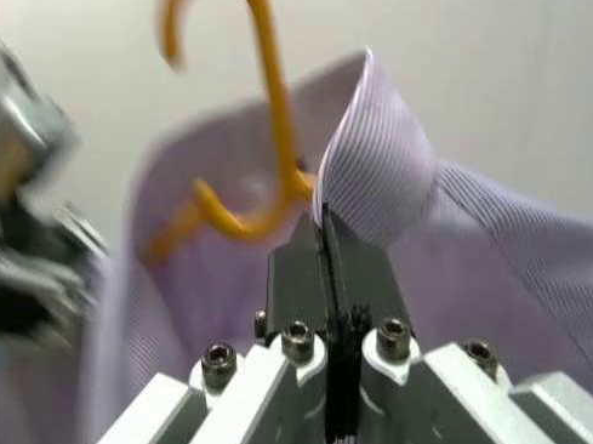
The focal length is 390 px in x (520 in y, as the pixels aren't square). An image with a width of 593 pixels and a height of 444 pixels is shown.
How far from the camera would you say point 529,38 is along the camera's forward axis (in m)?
0.652

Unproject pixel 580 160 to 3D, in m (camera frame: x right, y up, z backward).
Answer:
(0.408, 0.066, -0.577)

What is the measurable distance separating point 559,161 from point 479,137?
0.383 ft

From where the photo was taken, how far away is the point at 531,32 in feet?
2.139

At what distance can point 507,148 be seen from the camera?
63.3 cm

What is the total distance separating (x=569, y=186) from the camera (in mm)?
577

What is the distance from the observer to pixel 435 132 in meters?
0.700

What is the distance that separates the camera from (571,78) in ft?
1.989

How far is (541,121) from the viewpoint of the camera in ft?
2.021

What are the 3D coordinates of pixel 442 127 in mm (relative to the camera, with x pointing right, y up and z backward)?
(253, 122, -698)

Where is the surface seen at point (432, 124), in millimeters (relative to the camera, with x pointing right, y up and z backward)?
(240, 129, -709)

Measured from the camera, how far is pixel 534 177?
605 mm

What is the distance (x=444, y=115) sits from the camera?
0.700 m
